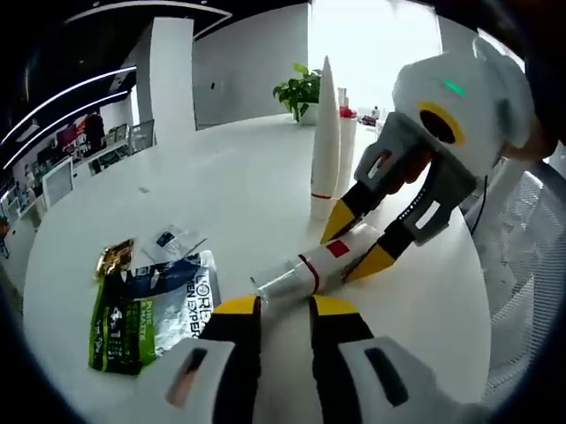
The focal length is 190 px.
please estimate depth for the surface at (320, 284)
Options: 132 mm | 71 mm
132 mm
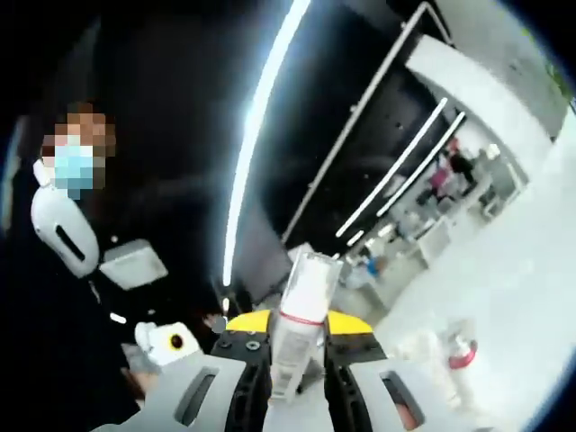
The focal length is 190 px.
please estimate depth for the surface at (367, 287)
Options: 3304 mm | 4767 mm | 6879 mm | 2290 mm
3304 mm
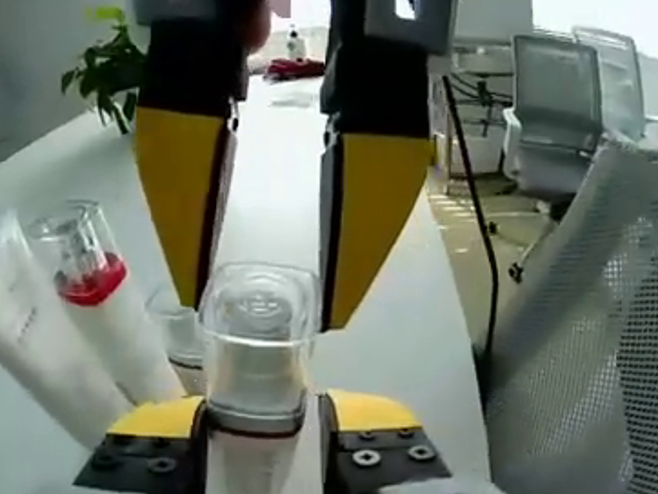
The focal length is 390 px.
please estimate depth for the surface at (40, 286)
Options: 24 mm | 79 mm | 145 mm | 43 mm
145 mm
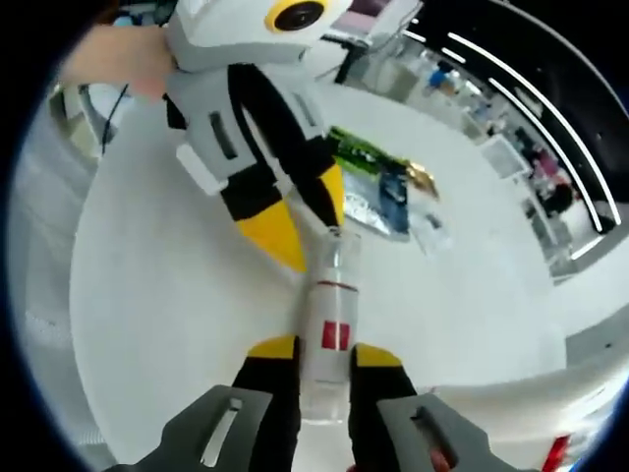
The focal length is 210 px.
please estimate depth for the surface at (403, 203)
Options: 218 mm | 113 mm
218 mm
